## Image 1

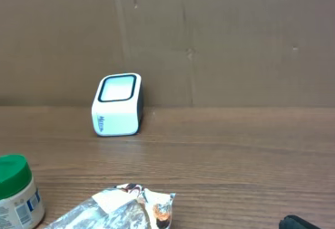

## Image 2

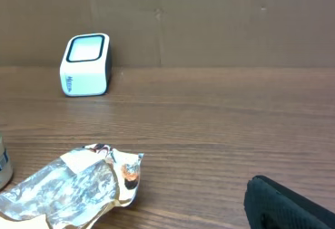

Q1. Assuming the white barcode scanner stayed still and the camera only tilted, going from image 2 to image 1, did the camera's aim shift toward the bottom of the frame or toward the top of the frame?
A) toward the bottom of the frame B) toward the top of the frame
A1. B)

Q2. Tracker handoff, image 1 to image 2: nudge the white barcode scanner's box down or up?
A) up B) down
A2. A)

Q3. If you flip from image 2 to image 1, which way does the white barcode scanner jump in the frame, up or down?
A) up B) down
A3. B)

